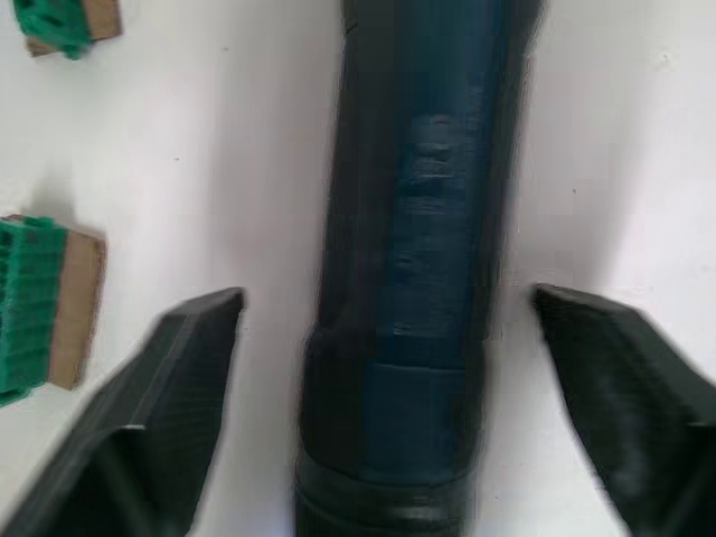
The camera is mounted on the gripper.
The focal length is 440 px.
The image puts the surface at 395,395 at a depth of 7.8cm.
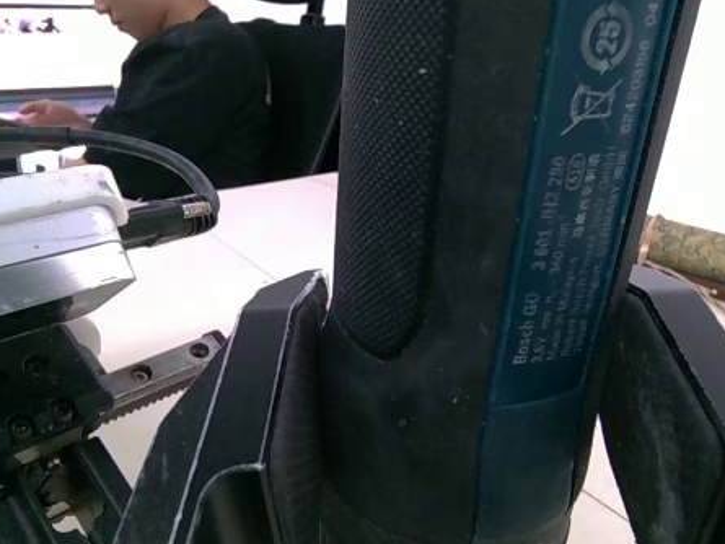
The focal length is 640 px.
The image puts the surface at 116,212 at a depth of 14.4cm.
